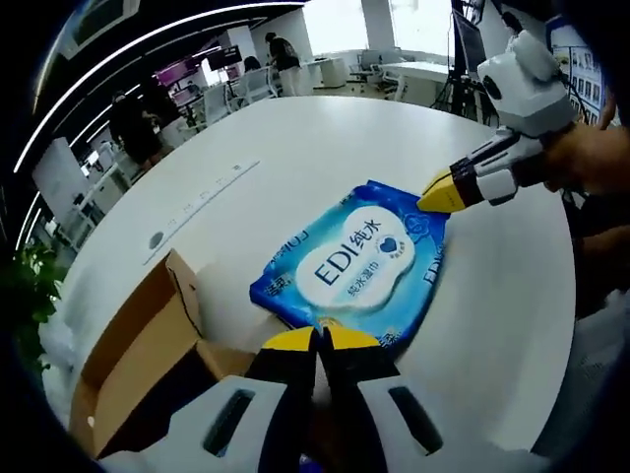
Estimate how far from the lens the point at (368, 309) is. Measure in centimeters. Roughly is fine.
14
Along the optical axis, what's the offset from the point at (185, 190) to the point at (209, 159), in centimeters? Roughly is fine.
8
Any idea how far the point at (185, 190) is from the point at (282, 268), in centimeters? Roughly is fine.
36
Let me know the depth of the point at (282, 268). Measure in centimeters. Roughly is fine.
17
